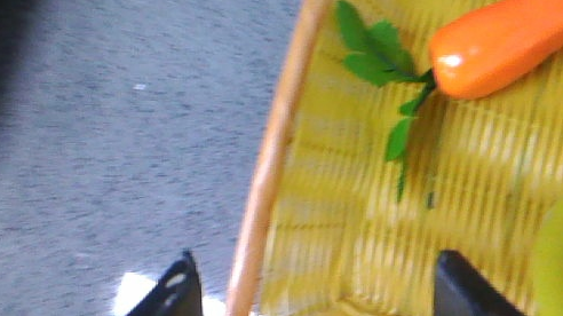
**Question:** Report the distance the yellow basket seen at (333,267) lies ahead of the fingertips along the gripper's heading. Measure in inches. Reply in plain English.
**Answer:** The approach-axis offset between the TCP and the yellow basket seen at (333,267) is 6.1 inches.

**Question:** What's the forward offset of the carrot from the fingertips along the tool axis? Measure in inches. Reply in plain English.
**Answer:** Along the tool axis, the carrot sits beyond the tool tip by 6.6 inches.

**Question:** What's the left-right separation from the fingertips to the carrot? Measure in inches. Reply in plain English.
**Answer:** The arm's lateral step to align the jaws with the carrot is 3.7 inches to the right.

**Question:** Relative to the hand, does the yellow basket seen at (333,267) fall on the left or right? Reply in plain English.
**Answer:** With respect to the fingers, the yellow basket seen at (333,267) is located on the right.

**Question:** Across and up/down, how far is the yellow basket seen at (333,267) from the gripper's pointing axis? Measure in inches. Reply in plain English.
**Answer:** In the gripper frame, pointing the fingers straight at the yellow basket seen at (333,267) calls for a shift of 0.6 inches to the right and 3.7 inches down.

